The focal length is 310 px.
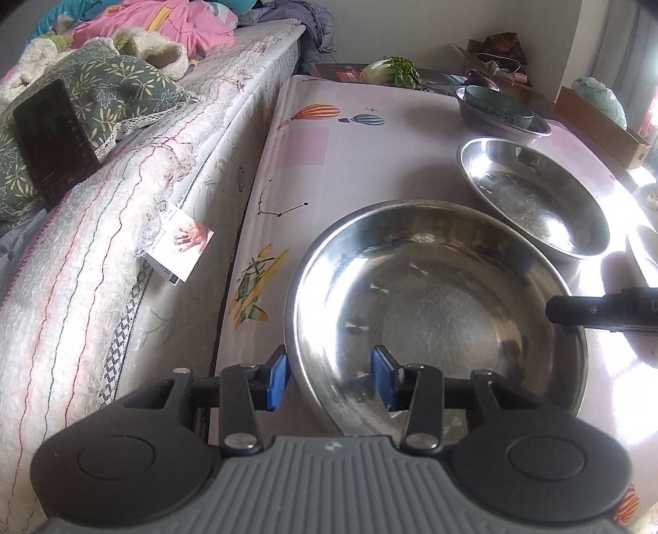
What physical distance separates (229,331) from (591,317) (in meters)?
0.246

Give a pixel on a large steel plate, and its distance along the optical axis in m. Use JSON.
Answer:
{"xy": [444, 296], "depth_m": 0.196}

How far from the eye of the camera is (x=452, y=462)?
51mm

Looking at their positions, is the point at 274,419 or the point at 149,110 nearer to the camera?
the point at 274,419

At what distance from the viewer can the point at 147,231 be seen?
0.644ft

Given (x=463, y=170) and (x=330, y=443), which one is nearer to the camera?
(x=330, y=443)

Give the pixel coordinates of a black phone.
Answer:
(54, 139)

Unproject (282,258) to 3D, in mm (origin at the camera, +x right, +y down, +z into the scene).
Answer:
(-38, -18, 234)

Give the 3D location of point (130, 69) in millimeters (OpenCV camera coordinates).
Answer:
(-245, -259, 246)

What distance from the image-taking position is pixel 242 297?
225 millimetres

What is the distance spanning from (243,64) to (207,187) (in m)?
0.317

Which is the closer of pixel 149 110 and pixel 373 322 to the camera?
pixel 373 322

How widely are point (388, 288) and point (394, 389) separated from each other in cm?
10.3

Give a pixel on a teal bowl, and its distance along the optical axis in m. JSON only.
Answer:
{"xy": [498, 102], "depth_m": 0.384}

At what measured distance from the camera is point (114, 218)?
163 mm

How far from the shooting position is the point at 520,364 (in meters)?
0.166

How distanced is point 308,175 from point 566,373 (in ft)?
0.926

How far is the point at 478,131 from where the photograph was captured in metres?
0.378

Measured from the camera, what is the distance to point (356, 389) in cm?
15.7

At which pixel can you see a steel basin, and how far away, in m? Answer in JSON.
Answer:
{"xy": [530, 127], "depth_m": 0.356}

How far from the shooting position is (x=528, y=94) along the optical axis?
1203 mm

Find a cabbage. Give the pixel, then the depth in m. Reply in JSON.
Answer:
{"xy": [391, 69], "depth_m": 0.535}
